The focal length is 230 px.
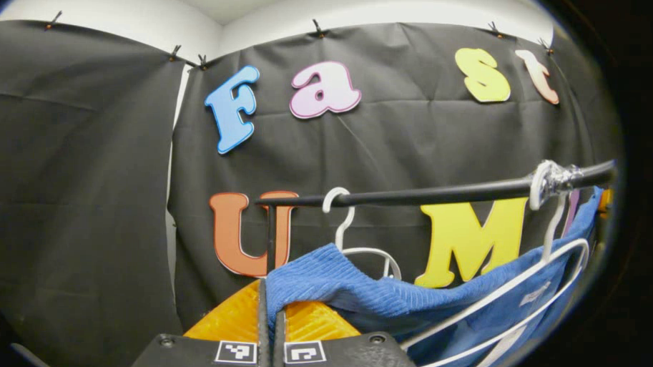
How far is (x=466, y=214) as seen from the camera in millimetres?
513

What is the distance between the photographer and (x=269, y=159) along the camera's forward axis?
64.7 centimetres

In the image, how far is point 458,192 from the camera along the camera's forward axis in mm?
176

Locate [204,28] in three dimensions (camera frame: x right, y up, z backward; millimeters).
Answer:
(-859, 1408, -1207)

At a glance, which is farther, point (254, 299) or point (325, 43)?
point (325, 43)

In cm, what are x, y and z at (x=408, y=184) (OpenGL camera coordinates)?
(21.9, -0.3, -57.8)

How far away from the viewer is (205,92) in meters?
0.737

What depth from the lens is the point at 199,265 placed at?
62.1cm

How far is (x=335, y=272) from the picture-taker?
138 mm

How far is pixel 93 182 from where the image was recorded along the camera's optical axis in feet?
1.361

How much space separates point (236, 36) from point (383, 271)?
1.849 metres

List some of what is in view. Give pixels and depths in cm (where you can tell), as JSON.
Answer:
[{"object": "dark rail", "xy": [432, 193], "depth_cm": 19.5}, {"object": "white hanger", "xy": [500, 290]}, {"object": "blue ribbed garment", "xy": [389, 294]}]

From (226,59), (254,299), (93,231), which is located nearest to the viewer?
(254,299)

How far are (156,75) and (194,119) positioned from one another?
292 millimetres

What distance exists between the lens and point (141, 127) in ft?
1.892

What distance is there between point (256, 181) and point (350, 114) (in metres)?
0.351

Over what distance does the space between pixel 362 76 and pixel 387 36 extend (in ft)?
0.770
